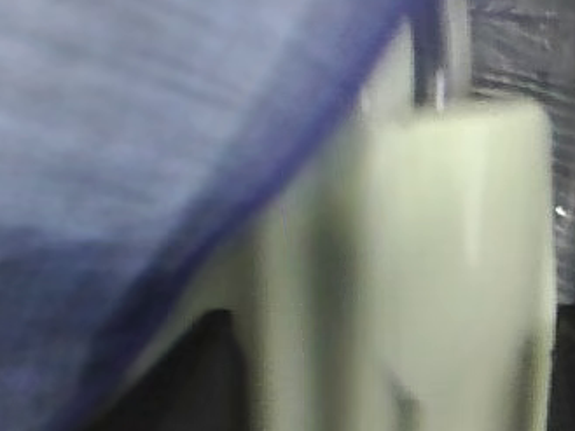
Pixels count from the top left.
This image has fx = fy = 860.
hey which is further back, the spot at x=229, y=419 or the spot at x=151, y=410

spot at x=229, y=419

Taking depth into account, what's the distance between the spot at x=556, y=339 and the spot at x=229, y=419 (cm)? Round it. Number only.

4

camera to the spot at x=556, y=339 distance pls
Give it in cm. Round it. Number only.

11

What is the depth value of the spot at x=565, y=405 (cm)? Round it. Number only.

10

